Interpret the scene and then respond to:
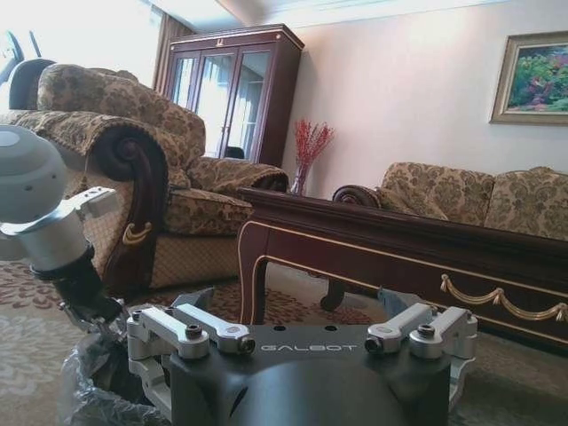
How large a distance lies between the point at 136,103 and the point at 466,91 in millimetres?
2427

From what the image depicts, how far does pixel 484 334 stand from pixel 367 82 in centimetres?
229.8

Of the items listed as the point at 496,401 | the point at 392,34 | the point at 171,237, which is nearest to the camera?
the point at 496,401

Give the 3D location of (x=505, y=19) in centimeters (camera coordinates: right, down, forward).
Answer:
(171.7, -148.9, 259.8)

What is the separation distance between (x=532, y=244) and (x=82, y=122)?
130.0 centimetres

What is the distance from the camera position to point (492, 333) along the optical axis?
1.74m

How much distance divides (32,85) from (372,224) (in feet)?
5.58

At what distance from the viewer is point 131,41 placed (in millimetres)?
3780

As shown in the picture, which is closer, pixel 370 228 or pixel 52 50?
pixel 370 228

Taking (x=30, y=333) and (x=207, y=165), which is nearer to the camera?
(x=30, y=333)

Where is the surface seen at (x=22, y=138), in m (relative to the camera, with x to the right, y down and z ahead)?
(-0.245, -0.073, 0.329)

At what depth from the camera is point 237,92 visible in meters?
3.45

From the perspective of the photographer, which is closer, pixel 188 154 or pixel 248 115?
pixel 188 154

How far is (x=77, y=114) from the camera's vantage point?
119.6 centimetres

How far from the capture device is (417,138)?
2.88 metres

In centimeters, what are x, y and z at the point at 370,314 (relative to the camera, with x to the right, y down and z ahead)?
(46.2, 50.0, 174.6)

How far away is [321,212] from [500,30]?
267.8cm

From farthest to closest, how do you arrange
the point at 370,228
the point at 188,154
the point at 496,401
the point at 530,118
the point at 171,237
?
the point at 530,118, the point at 188,154, the point at 171,237, the point at 496,401, the point at 370,228

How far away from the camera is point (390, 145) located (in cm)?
299.9

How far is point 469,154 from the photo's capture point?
8.766 feet

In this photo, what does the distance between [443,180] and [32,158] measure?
101.89 inches

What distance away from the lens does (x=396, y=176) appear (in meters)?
2.66

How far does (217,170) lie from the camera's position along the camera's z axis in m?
2.06
